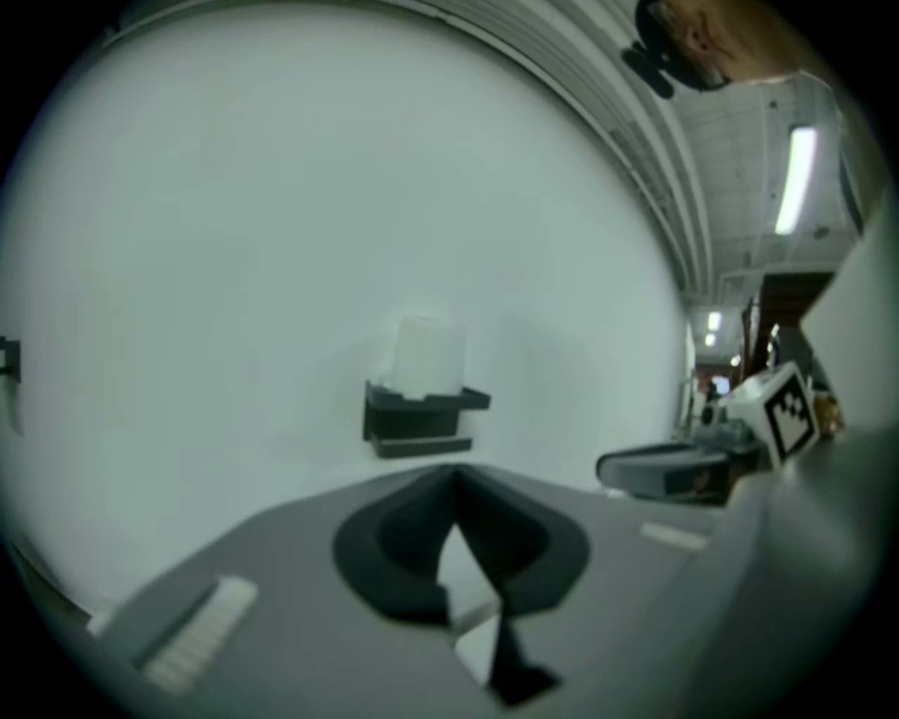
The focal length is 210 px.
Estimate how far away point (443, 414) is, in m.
0.361
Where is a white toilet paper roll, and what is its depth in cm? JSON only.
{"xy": [429, 353], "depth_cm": 26.4}
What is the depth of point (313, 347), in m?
0.264
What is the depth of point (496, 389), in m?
0.418
